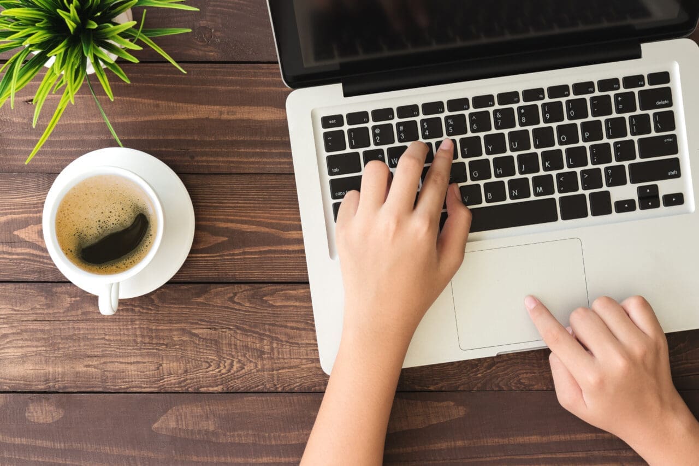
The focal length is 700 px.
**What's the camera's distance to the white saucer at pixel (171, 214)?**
56.9 centimeters

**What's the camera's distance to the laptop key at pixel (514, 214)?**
54.2 centimeters

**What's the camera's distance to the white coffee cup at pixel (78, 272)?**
52.3 centimeters

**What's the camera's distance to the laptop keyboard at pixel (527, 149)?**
54.1 centimeters

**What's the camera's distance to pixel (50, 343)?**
59.8 centimeters

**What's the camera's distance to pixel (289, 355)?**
59.7 centimeters

